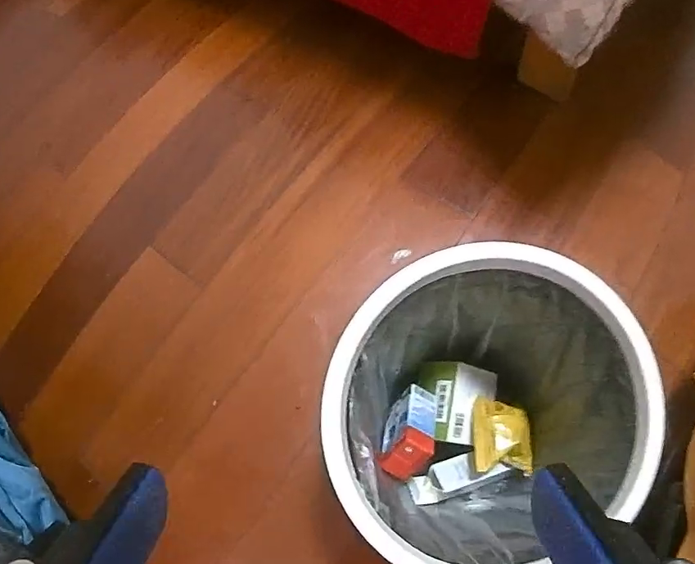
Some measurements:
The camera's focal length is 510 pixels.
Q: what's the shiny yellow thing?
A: a crinkled wrapper or packet
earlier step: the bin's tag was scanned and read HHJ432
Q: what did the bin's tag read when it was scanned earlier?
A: HHJ432
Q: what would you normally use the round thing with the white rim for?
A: it's normally used for holding trash.
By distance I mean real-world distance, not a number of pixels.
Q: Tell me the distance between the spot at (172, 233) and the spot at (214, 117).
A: about 21.1 centimeters
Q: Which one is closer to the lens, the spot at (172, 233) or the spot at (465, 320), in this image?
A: the spot at (465, 320)
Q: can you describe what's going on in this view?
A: the camera is looking down at a reddish-brown wooden floor with a round, white-rimmed bin on the right that has a few small boxes and a wrapper in it. some red and pale fabric hangs at the top, and a bit of blue material shows at the left edge. two dark blue gripper fingers poke in at the bottom.
